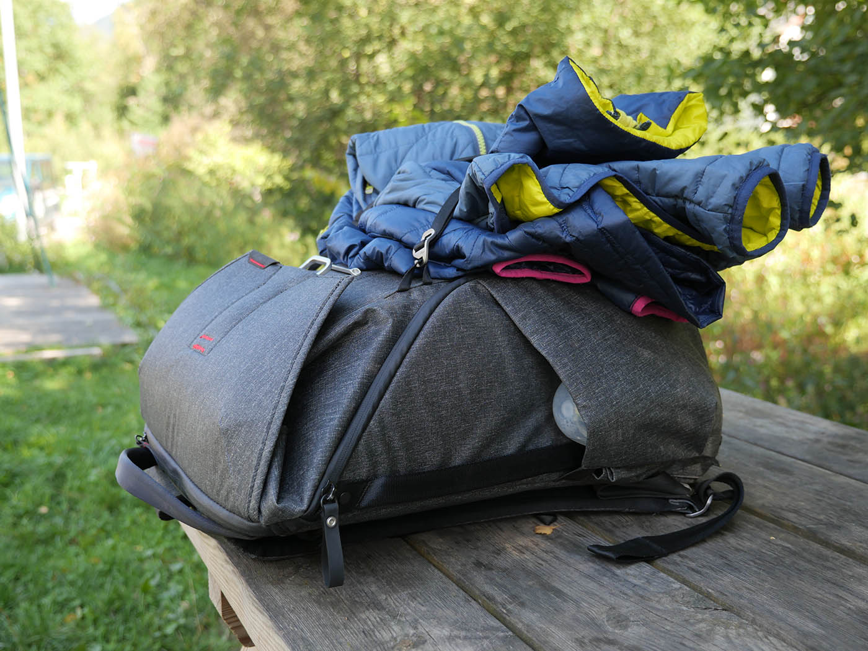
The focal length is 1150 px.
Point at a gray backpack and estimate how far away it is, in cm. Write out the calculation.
Location: (416, 411)
Edges: (142, 403), (720, 416)
Size in the image = sqrt((720 - 142)^2 + (416 - 403)^2) = 578 px
Physical size: about 43.7 cm
Distance = focal length * physical size / size in the image = 1150 * 43.7 / 578 = 86.9 cm
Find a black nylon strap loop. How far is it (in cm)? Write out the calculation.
Location: (676, 536)
Edges: (612, 559), (744, 495)
Size in the image = sqrt((744 - 612)^2 + (559 - 495)^2) = 147 px
Physical size: about 11.1 cm
Distance = focal length * physical size / size in the image = 1150 * 11.1 / 147 = 86.8 cm
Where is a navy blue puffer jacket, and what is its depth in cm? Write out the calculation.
Location: (578, 193)
Edges: (353, 190), (824, 201)
Size in the image = sqrt((824 - 353)^2 + (201 - 190)^2) = 471 px
Physical size: about 35.4 cm
Distance = focal length * physical size / size in the image = 1150 * 35.4 / 471 = 86.4 cm
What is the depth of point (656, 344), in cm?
91.4
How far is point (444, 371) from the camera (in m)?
0.849
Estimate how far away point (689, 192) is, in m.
0.822
